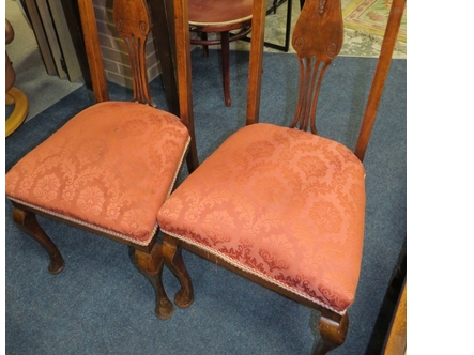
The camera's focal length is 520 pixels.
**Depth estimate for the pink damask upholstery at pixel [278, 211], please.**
1.13 meters

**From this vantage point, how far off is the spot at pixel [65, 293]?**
1.51 meters

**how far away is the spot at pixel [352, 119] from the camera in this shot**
2.04 meters

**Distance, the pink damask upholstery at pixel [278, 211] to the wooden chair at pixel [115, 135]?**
0.48 meters

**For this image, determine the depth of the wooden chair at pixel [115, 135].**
1.35 meters

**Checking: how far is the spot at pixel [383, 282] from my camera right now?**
1.47 meters

